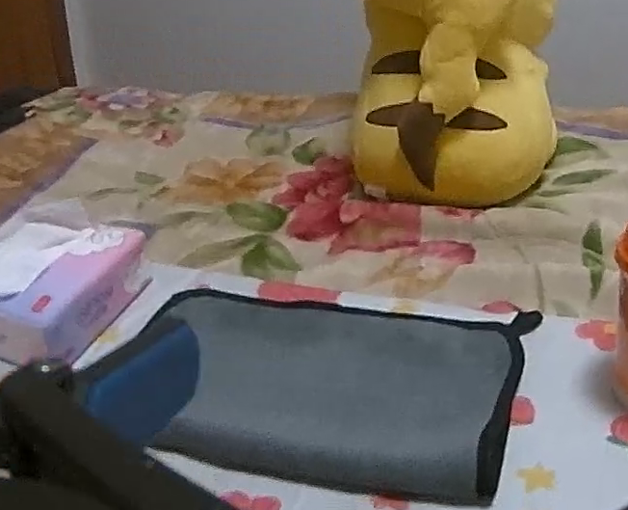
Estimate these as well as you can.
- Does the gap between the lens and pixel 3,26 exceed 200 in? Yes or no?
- no
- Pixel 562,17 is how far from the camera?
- 159.7 cm
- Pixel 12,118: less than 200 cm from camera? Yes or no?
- yes
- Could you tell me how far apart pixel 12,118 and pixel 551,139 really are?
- 80.7 cm
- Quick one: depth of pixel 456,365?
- 51.9 cm
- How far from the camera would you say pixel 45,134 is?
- 101.4 cm
